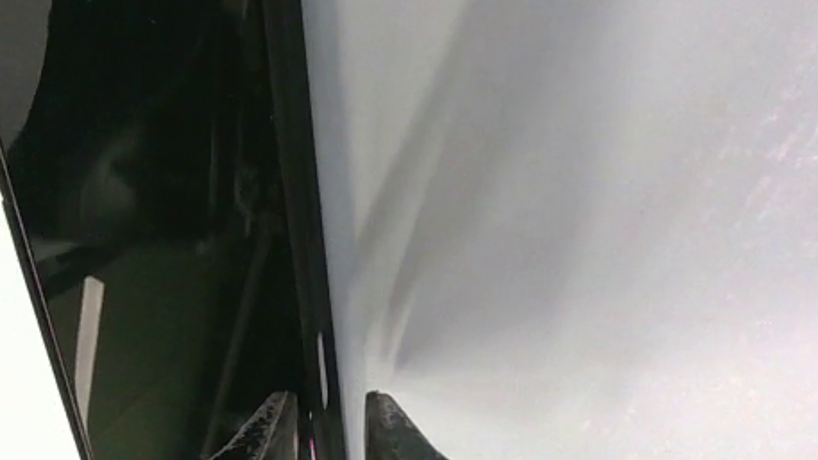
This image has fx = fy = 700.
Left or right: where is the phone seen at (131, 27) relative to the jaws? left
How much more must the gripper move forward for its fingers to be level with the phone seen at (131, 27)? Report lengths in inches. 1.8
